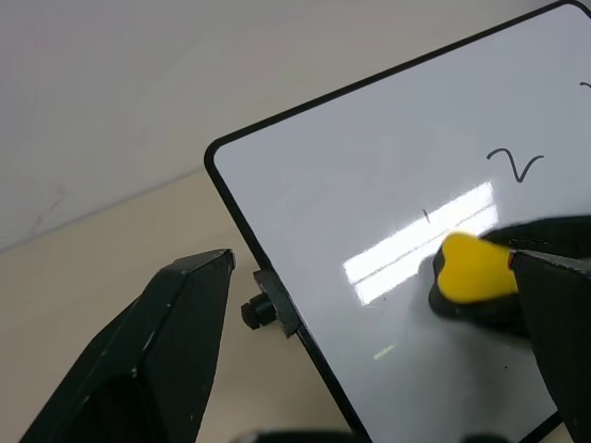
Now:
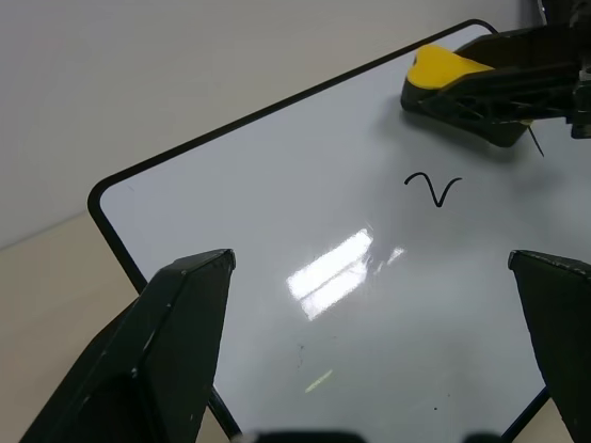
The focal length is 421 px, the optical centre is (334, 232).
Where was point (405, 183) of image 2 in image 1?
[488, 158]
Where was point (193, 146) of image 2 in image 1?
[292, 114]
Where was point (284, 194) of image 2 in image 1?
[372, 162]
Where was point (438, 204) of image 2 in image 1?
[519, 179]
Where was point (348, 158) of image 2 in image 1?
[433, 132]
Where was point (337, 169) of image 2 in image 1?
[422, 141]
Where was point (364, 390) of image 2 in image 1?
[439, 343]
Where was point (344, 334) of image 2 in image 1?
[422, 292]
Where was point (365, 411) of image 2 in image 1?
[439, 362]
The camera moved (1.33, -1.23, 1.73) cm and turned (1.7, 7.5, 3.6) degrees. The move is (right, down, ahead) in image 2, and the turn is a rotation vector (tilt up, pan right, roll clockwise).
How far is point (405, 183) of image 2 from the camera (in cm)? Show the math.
Match in image 1: (488, 158)
Lens distortion: small
Without the rotation = (488, 158) rotated by (-1.7, -7.5, -3.6) degrees = (423, 166)
Shift in x = 423 - 405 = 18 px
Pixels from centre = 423 - 334 = 89 px
Depth = (focal length * move right - pixels from centre * move ahead) / shift = (421 * 1.33 - 89 * 1.73) / 18 = (559.93 - 153.97) / 18 = 405.96 / 18 = 22.6 cm
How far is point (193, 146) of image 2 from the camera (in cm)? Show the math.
Match in image 1: (292, 114)
Lens distortion: small
Without the rotation = (292, 114) rotated by (-1.7, -7.5, -3.6) degrees = (229, 129)
Shift in x = 229 - 193 = 36 px
Pixels from centre = 229 - 334 = -105 px
Depth = (focal length * move right - pixels from centre * move ahead) / shift = (421 * 1.33 - (-105) * 1.73) / 36 = (559.93 - (-181.65)) / 36 = 741.58 / 36 = 20.6 cm
